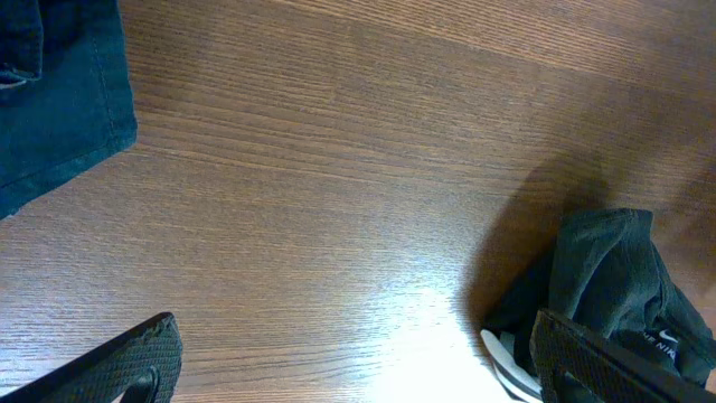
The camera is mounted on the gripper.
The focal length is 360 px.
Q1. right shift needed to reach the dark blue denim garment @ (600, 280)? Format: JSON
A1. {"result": true}

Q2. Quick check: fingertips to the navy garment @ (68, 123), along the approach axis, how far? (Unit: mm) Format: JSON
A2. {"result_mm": 89}

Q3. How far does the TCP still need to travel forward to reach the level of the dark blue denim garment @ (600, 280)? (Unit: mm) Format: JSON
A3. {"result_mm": 156}

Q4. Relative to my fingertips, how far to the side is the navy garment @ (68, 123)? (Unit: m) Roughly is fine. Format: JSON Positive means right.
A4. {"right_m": -0.13}

